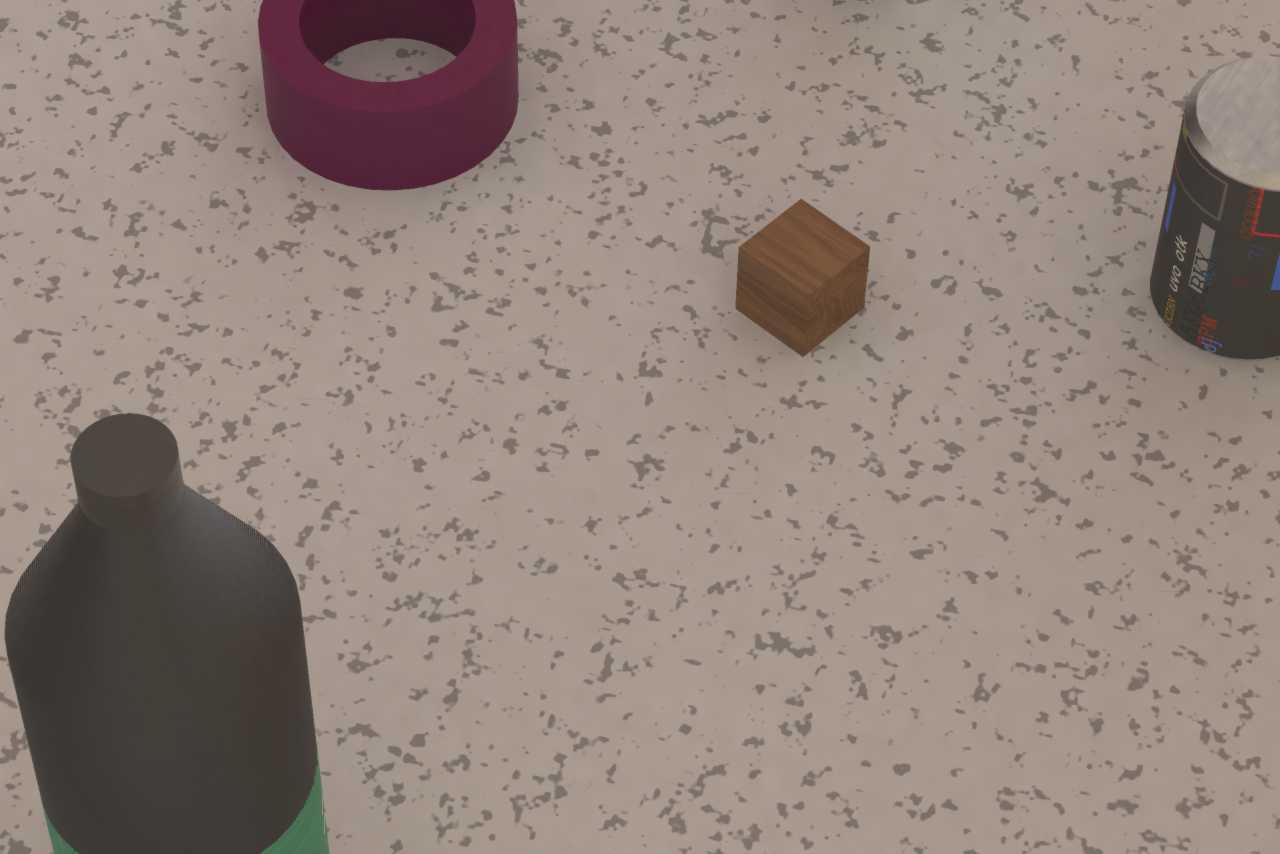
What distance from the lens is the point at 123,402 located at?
1327 millimetres

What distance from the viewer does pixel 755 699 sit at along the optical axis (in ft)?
4.065

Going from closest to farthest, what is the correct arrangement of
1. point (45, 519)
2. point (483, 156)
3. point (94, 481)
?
point (94, 481) < point (45, 519) < point (483, 156)

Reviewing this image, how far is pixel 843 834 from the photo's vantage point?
120.2 cm

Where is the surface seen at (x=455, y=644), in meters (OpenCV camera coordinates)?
(-0.071, 0.084, 1.253)

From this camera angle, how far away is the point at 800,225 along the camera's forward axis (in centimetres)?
134.2

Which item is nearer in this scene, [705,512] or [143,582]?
[143,582]

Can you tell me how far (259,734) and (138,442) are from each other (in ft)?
0.346

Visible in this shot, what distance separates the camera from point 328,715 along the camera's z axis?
1.232 metres

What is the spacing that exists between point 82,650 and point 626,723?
1.100 feet

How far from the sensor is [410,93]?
1373 mm

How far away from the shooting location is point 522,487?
1.302 m

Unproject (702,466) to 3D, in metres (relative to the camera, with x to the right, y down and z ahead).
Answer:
(0.025, 0.016, 1.310)

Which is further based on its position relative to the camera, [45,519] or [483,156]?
[483,156]

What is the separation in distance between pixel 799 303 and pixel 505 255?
0.136m

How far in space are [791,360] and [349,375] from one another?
0.596 ft

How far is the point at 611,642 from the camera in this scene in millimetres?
1255

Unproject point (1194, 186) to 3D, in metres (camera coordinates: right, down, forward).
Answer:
(0.219, -0.095, 1.290)

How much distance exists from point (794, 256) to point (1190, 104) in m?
0.170

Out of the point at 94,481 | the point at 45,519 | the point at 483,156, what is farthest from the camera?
the point at 483,156

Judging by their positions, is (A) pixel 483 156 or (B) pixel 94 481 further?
(A) pixel 483 156

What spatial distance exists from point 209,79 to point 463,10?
0.118m

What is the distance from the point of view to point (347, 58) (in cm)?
145.3
